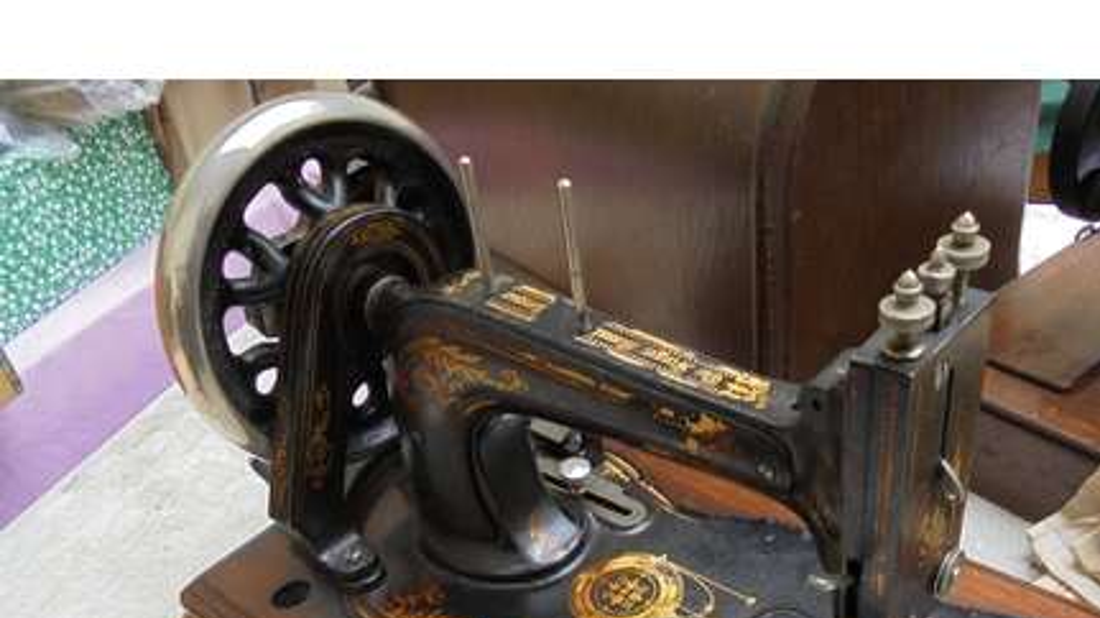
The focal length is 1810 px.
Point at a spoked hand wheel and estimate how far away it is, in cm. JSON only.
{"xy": [266, 238], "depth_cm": 72.4}
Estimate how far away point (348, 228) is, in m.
0.705
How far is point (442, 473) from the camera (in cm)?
75.1
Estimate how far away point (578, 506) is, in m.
0.785
